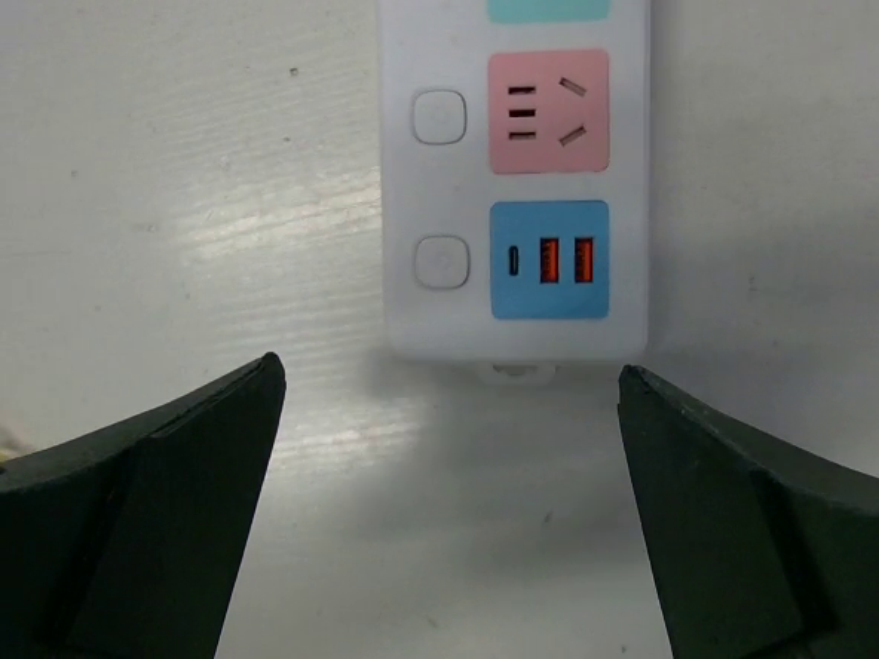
**Question:** From the camera's perspective, does the pink socket sit right or left of the hand?
a: right
b: left
**Answer:** a

**Question:** With respect to the power strip at pixel (512, 141), what is the relative position of the pink socket at pixel (550, 112) along the camera's left/right, up/down and forward/back axes?
**Answer:** Right by 1.1 centimetres / up by 0.8 centimetres / back by 0.1 centimetres.

